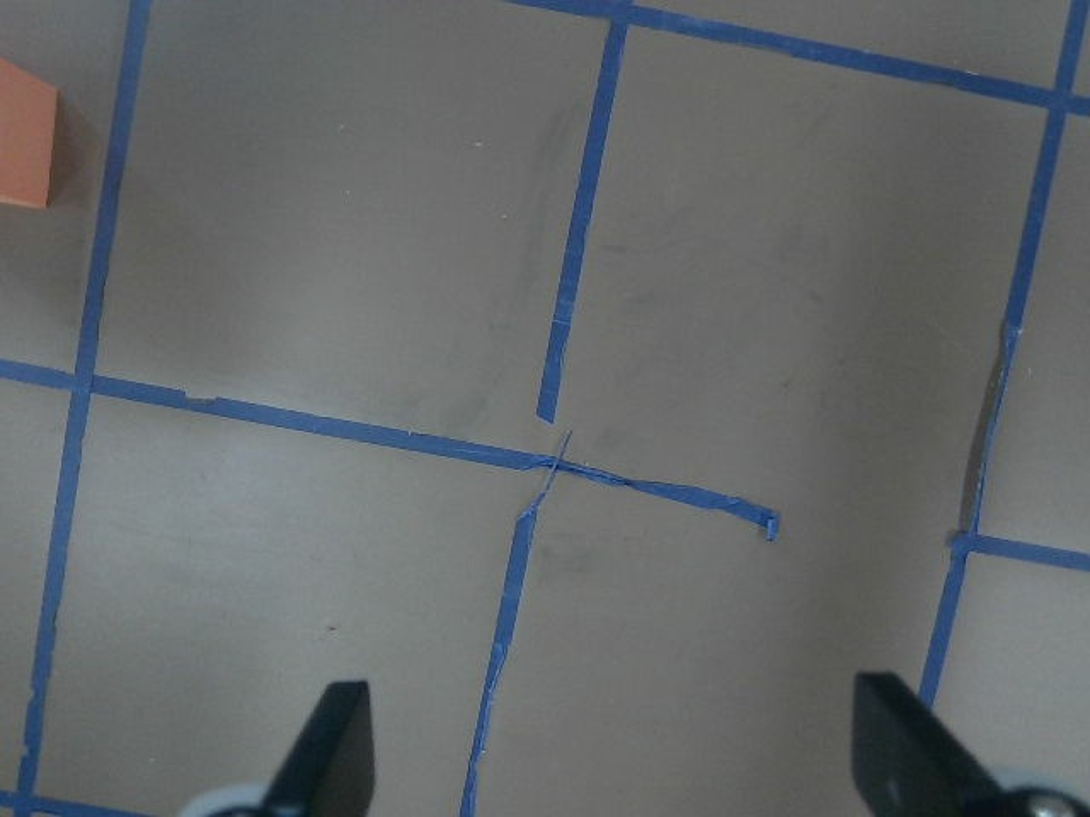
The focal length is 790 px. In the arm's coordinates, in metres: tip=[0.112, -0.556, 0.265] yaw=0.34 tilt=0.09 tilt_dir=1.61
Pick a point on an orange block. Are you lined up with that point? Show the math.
Orange block: pixel (28, 101)
Where the gripper would land: (562, 510)
Error right in the picture ≈ -0.260 m
Error up in the picture ≈ 0.214 m
Picture right, in the arm's axes = (cos(yaw), sin(yaw)) = (cos(0.34), sin(0.34)) = (0.943, 0.333)
Picture up, in the arm's axes = (-sin(yaw), cos(yaw)) = (-0.333, 0.943)
Move = error right × picture right + error up × picture up = -0.260 × (0.943, 0.333) + 0.214 × (-0.333, 0.943) = (-0.316, 0.115) m
New position = tip + move = (0.112, -0.556) + (-0.316, 0.115) = (-0.204, -0.441) m
Length of the move = √((-0.316)² + 0.115²) = 0.336 m
Lined up (within 0.02 m)? 0.336 ≥ 0.02, so no
